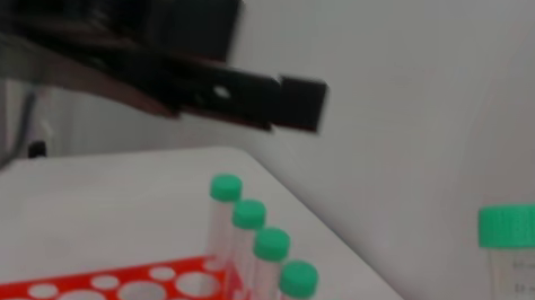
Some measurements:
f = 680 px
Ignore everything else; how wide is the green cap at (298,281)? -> 1.8 centimeters.
